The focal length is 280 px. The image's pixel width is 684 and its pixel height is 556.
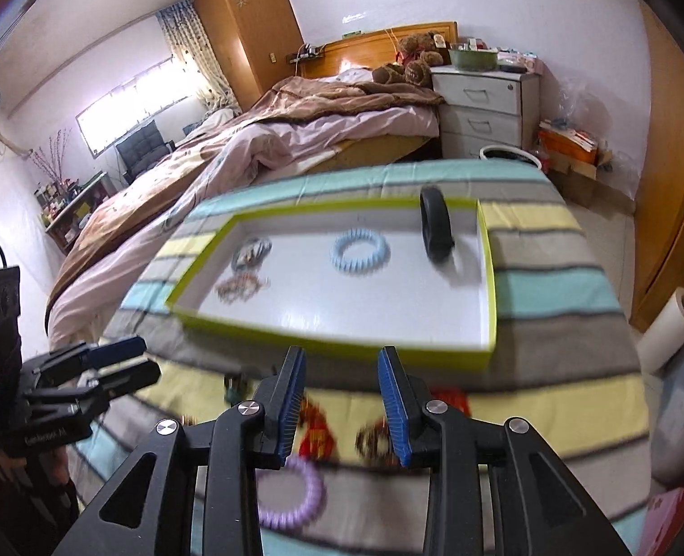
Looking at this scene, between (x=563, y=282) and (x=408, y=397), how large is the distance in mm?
189

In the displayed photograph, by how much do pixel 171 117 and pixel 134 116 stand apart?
0.416 metres

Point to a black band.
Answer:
[437, 224]

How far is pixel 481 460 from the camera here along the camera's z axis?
61 millimetres

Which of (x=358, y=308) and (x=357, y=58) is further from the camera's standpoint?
(x=357, y=58)

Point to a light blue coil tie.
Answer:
[360,252]

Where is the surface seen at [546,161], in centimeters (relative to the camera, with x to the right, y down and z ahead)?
(89.1, -51.4, 88.5)

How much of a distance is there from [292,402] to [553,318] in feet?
0.611

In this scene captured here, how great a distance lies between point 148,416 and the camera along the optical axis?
18.2 cm

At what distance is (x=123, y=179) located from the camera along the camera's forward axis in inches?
76.05

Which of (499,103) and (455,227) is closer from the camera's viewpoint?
(455,227)

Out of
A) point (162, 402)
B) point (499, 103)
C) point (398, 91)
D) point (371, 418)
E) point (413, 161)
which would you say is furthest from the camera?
point (413, 161)

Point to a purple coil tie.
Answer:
[292, 497]

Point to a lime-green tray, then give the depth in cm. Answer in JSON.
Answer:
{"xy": [333, 339], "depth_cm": 16.2}

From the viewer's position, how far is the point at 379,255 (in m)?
0.240

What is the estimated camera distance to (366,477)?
127 mm

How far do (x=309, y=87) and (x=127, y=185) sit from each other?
1.932m

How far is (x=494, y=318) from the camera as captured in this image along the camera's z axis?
14.2 cm

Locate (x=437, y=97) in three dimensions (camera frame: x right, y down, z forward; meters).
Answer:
(0.402, -0.760, 0.937)

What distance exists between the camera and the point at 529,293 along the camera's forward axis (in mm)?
180

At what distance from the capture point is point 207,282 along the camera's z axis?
0.931ft
